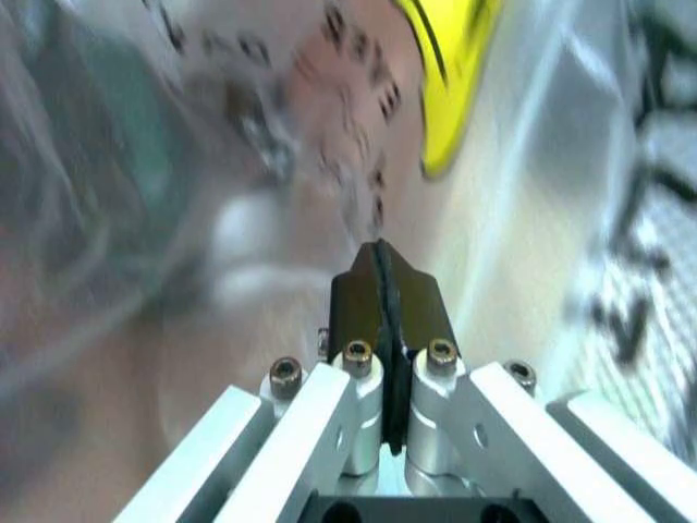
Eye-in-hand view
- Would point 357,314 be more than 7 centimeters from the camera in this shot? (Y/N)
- Y.
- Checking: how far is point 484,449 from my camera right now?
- 7 centimeters or so.
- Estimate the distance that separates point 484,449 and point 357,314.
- approx 4 centimeters
